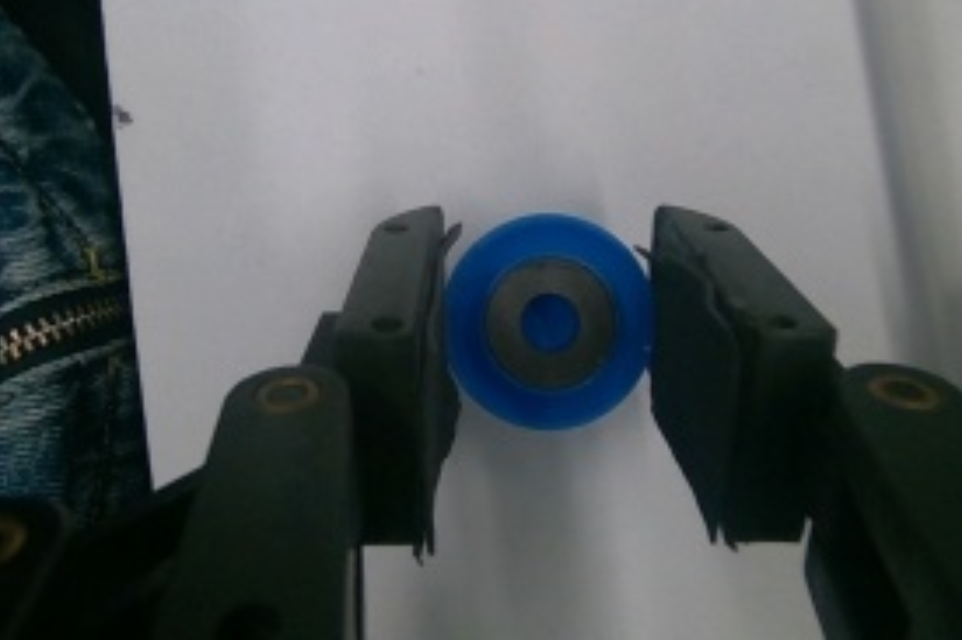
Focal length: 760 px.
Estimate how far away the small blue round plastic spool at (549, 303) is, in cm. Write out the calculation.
Real size ≈ 2.6 cm
Endpoints: (549, 215), (549, 428)
Apparent size = 428 - 215 = 213 px
Depth = focal length · real size / apparent size = 760 · 2.6 / 213 = 9.3 cm
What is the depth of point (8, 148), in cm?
16.0
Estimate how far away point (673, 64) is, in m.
0.120
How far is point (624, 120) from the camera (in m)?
0.120
